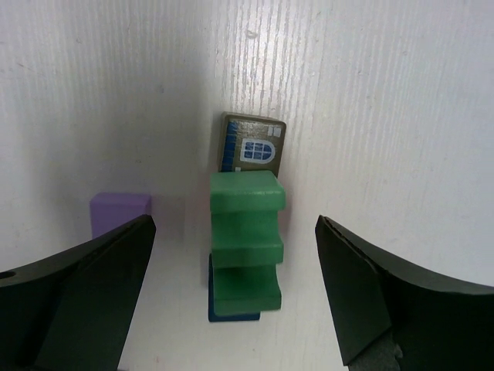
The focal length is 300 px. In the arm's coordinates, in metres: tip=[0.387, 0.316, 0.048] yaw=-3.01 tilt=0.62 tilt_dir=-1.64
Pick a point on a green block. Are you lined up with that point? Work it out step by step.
Green block: at (244, 290)
Where the gripper would land if it went straight down: (234, 223)
Offset right in the picture ≈ 0.001 m
Offset up in the picture ≈ -0.022 m
Picture right, in the arm's axes = (cos(yaw), sin(yaw)) = (cos(-3.01), sin(-3.01)) = (-0.991, -0.131)
Picture up, in the arm's axes = (-sin(yaw), cos(yaw)) = (0.131, -0.991)
Move = offset right * picture right + offset up * picture up = 0.001 * (-0.991, -0.131) + (-0.022) * (0.131, -0.991) = (-0.004, 0.022) m
Goal = tip + move = (0.387, 0.316) + (-0.004, 0.022) = (0.383, 0.338) m
Length of the move = sqrt((-0.004)^2 + 0.022^2) = 0.022 m
Lined up (within 0.02 m)? 0.022 >= 0.02, so no
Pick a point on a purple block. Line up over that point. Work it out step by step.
Purple block: at (112, 209)
Where the gripper would land if it went straight down: (234, 223)
Offset right in the picture ≈ -0.063 m
Offset up in the picture ≈ 0.002 m
Picture right, in the arm's axes = (cos(yaw), sin(yaw)) = (cos(-3.01), sin(-3.01)) = (-0.991, -0.131)
Picture up, in the arm's axes = (-sin(yaw), cos(yaw)) = (0.131, -0.991)
Move = offset right * picture right + offset up * picture up = -0.063 * (-0.991, -0.131) + 0.002 * (0.131, -0.991) = (0.063, 0.006) m
Goal = tip + move = (0.387, 0.316) + (0.063, 0.006) = (0.450, 0.322) m
Length of the move = sqrt(0.063^2 + 0.006^2) = 0.063 m
Lined up already (within 0.02 m)? 0.063 >= 0.02, so no
